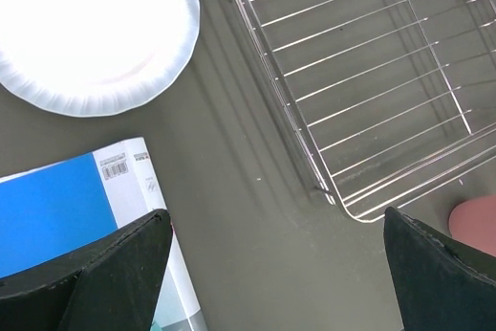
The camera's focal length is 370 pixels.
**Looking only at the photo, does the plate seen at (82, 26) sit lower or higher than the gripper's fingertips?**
Higher

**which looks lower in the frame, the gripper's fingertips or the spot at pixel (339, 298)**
The spot at pixel (339, 298)

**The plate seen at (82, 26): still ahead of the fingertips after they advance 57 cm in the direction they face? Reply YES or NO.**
NO

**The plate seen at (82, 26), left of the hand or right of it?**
Left

